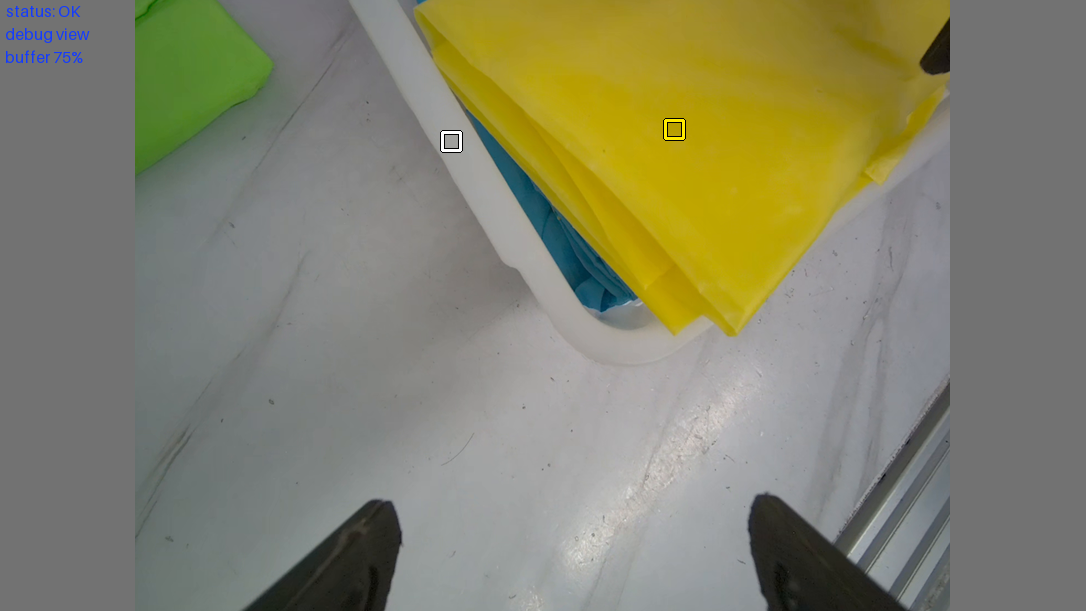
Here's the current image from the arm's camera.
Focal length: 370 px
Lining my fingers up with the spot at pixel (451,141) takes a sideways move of 4.2 cm to the left.
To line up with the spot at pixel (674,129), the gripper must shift right.
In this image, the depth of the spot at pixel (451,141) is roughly 14.6 cm.
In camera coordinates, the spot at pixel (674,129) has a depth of 15.3 cm.
